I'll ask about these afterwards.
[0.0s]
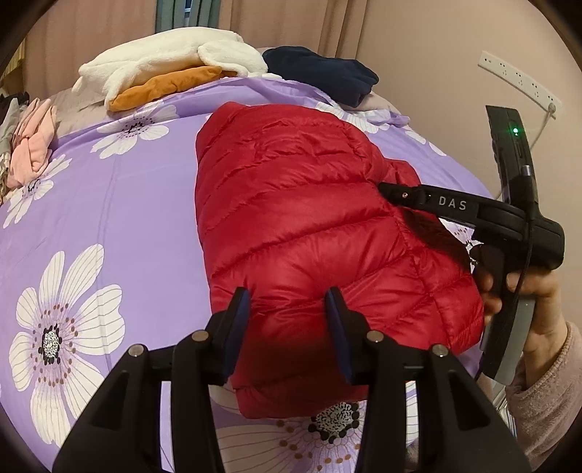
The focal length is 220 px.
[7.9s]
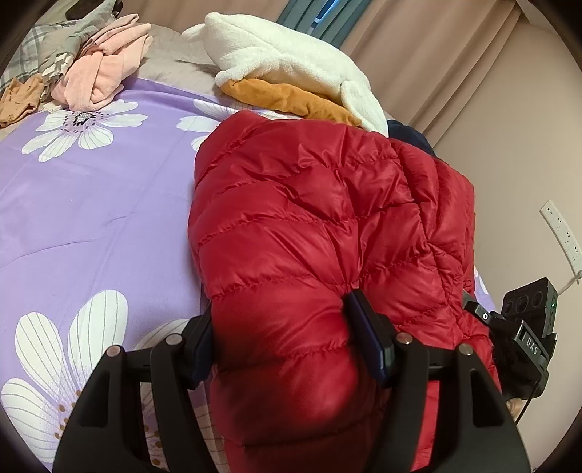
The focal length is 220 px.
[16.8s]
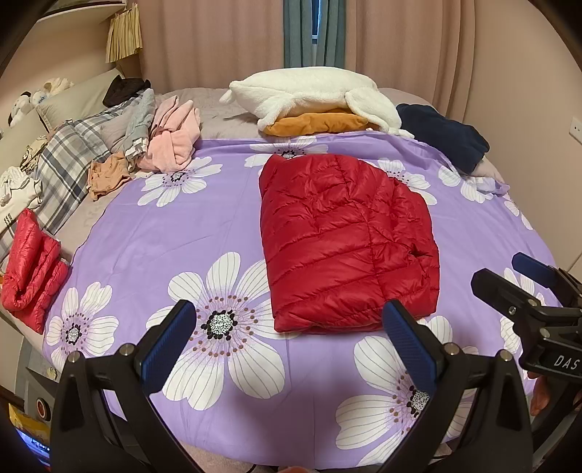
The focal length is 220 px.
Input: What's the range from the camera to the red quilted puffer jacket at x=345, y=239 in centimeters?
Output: 23.0 cm
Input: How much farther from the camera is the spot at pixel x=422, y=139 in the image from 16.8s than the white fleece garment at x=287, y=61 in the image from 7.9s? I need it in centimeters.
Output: 21.5 cm
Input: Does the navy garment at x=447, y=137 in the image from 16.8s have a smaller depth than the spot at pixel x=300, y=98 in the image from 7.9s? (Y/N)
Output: N
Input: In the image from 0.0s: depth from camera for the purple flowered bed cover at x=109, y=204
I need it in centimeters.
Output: 23.2 cm
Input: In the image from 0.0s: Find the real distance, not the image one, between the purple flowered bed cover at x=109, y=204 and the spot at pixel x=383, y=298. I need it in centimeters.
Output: 33.6 cm
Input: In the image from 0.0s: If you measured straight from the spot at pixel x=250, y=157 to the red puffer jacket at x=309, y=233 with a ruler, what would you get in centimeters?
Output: 8.0 cm
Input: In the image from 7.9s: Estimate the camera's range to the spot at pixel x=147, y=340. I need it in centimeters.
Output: 12.9 cm
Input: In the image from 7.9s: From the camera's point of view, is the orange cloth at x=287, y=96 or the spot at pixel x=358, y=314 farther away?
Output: The orange cloth at x=287, y=96
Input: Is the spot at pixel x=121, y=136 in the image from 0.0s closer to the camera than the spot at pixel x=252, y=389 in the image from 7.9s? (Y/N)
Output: N
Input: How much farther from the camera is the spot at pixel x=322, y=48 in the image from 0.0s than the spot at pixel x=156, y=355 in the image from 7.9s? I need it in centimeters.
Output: 92.7 cm
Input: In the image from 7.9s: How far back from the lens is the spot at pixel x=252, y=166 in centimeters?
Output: 14.0 cm
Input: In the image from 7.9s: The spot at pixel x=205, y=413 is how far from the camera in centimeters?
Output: 11.5 cm
